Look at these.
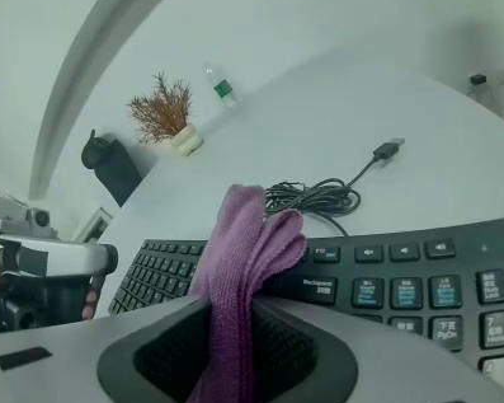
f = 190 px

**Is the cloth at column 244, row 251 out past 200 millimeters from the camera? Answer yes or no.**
No.

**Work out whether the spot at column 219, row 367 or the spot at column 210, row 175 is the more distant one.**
spot at column 210, row 175

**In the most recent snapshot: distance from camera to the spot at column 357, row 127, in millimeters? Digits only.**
217

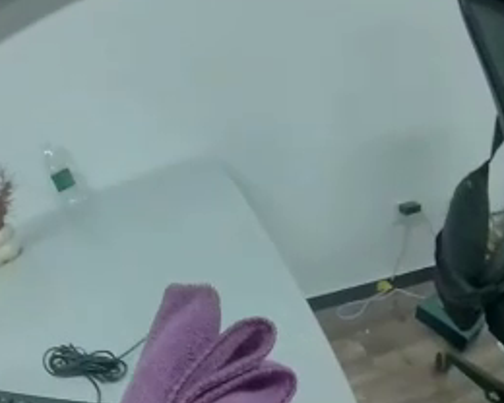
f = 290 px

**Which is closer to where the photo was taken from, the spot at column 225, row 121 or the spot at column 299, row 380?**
spot at column 299, row 380

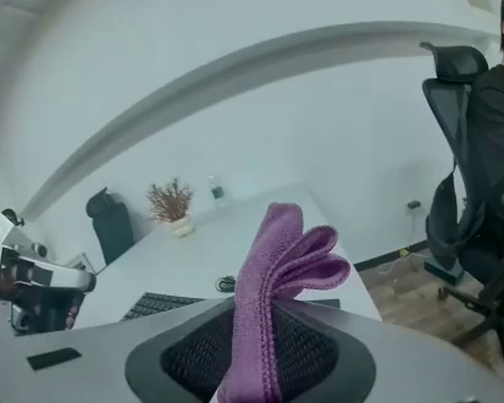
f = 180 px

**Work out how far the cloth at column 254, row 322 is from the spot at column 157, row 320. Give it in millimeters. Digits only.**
50

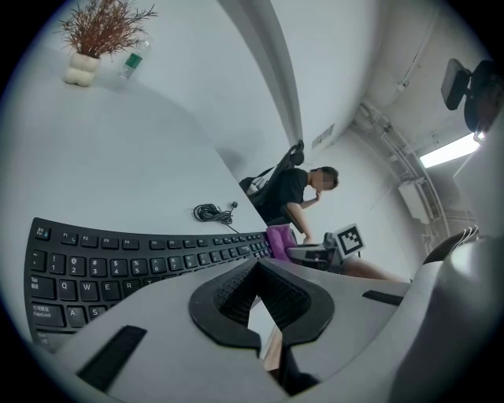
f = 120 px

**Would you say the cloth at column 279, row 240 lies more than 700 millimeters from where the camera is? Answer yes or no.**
No.

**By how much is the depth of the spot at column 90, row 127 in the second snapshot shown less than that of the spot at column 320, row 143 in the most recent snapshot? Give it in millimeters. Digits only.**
1164

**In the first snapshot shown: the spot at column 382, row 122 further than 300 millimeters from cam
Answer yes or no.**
No.

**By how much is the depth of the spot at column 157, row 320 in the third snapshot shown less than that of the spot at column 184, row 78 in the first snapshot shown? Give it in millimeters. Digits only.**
694

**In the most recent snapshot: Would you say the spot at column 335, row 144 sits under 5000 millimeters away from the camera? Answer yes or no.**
Yes.

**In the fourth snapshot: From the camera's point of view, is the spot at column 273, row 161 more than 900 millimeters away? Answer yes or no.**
Yes.

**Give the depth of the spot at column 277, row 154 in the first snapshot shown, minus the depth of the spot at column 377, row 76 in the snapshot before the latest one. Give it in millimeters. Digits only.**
-523

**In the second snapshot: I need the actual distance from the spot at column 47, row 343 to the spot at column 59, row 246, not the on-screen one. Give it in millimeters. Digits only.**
340

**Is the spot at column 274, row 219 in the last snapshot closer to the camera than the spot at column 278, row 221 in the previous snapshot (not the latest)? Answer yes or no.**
No.

